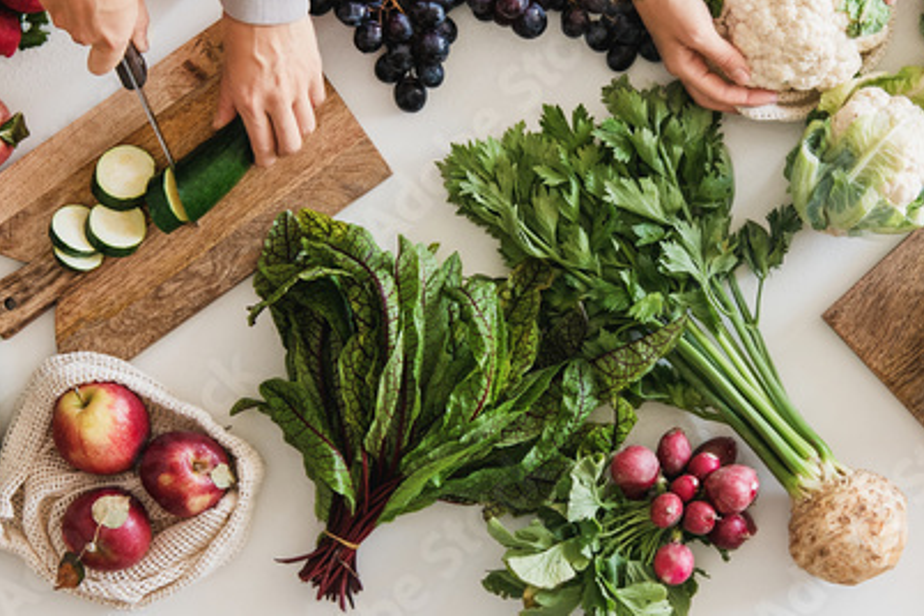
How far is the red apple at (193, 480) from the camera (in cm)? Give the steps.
Edge pixels: (136, 474), (236, 474)
True size ~ 17.4 cm
Apparent size = 236 - 136 = 100 px
Focal length ~ 1240 px
Depth = focal length * true size / apparent size = 1240 * 17.4 / 100 = 215.8 cm
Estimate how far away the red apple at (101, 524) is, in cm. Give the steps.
Edge pixels: (60, 531), (153, 531)
True size ~ 16.1 cm
Apparent size = 153 - 60 = 93 px
Depth = focal length * true size / apparent size = 1240 * 16.1 / 93 = 214.7 cm
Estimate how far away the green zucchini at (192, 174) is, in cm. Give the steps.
Edge pixels: (149, 219), (249, 136)
True size ~ 23.2 cm
Apparent size = sqrt((249 - 149)**2 + (219 - 136)**2) = 130 px
Depth = focal length * true size / apparent size = 1240 * 23.2 / 130 = 221.3 cm
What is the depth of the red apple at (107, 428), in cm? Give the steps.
Edge pixels: (51, 428), (151, 428)
True size ~ 17.4 cm
Apparent size = 151 - 51 = 100 px
Depth = focal length * true size / apparent size = 1240 * 17.4 / 100 = 215.8 cm
